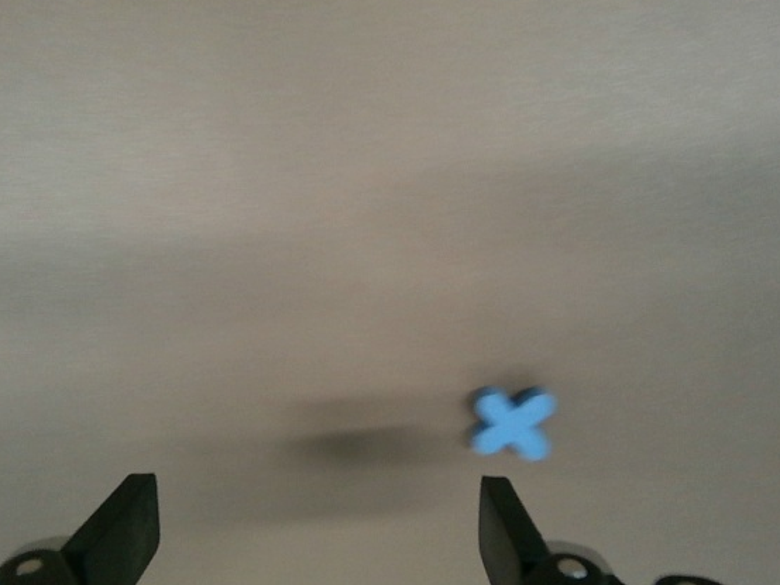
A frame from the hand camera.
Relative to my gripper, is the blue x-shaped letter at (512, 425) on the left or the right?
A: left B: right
B
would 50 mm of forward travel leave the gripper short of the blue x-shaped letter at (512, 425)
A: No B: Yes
A
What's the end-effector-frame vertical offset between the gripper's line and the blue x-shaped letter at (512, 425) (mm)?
up by 18 mm
